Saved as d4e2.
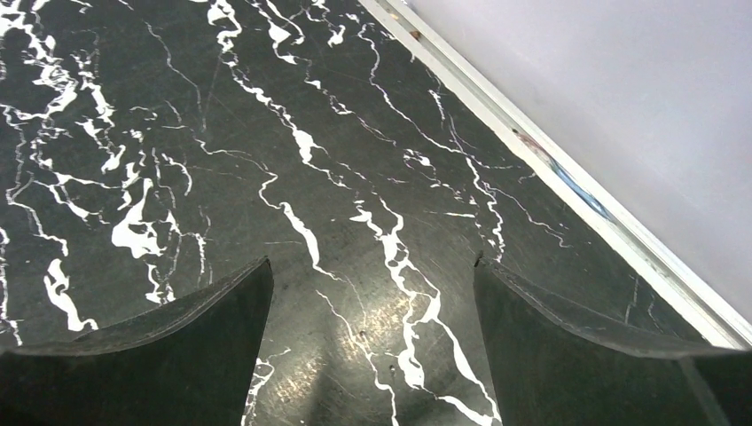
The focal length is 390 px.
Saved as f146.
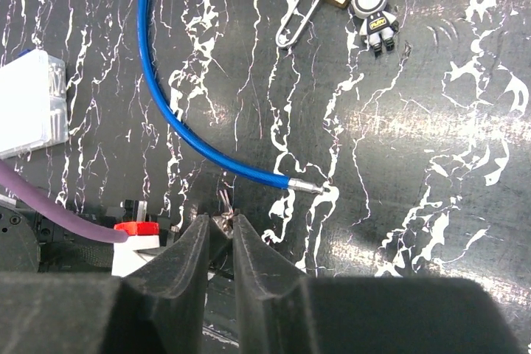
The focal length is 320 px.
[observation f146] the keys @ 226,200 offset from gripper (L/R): right 0.012 m
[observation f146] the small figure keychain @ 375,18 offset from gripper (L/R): right 0.134 m
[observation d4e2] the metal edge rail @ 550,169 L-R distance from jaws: right 0.126 m
